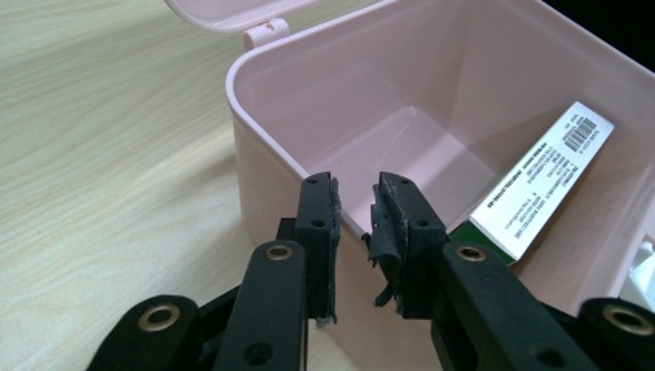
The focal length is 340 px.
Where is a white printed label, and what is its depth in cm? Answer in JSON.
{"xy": [544, 178], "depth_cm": 17.9}
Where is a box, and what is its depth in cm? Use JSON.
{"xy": [433, 108], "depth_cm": 31.3}
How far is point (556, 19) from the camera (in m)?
0.213
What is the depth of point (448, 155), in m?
0.304
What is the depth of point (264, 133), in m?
0.100
